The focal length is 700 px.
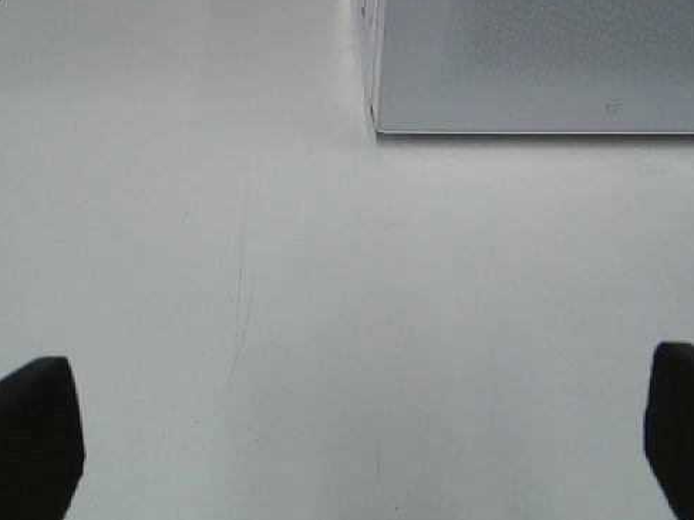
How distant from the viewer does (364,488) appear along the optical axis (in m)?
0.377

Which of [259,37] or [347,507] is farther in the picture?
[259,37]

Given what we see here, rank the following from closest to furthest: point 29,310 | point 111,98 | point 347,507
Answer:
point 347,507
point 29,310
point 111,98

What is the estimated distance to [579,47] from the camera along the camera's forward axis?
46.8 cm

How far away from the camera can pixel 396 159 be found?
0.530m

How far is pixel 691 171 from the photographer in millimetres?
526

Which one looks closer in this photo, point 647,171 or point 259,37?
point 647,171

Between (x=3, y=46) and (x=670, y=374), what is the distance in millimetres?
647

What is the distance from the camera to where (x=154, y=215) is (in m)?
0.493

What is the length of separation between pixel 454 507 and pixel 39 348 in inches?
9.99

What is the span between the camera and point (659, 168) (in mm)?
527

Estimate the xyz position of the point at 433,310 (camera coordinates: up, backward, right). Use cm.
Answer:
(-3.2, -44.6, 5.4)

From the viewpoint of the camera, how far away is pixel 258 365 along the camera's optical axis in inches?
16.56

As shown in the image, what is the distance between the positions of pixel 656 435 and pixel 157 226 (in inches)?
16.25

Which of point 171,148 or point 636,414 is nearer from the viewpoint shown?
point 636,414

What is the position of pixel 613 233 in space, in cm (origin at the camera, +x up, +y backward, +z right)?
(1.8, -48.6, 18.5)

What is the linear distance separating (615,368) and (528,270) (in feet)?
0.268

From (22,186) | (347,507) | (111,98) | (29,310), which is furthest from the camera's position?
(111,98)

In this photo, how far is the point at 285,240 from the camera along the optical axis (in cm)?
48.0

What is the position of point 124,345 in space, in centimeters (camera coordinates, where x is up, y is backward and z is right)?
(-5.1, -42.8, -13.3)

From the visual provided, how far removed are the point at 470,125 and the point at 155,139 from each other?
242 mm

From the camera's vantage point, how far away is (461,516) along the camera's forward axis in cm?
36.8

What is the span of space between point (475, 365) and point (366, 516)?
0.355 ft
